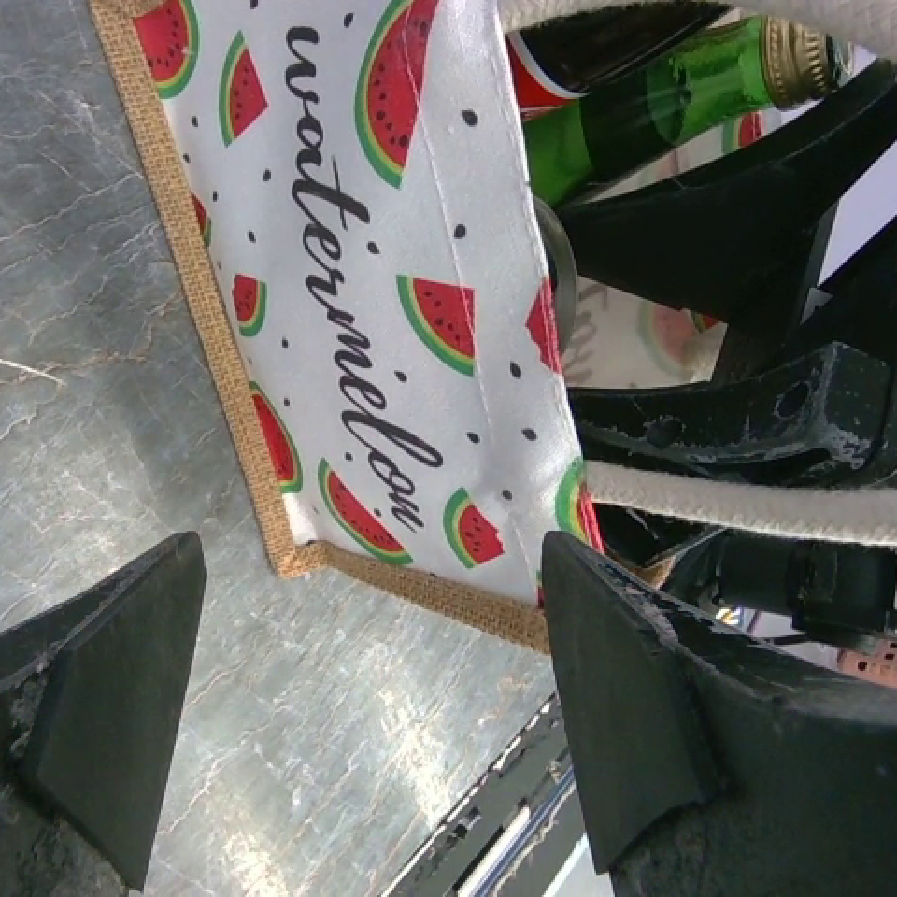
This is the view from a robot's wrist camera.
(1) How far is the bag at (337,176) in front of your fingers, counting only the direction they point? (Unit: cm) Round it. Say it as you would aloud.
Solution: Ten centimetres
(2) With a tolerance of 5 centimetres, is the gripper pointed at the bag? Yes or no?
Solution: Yes
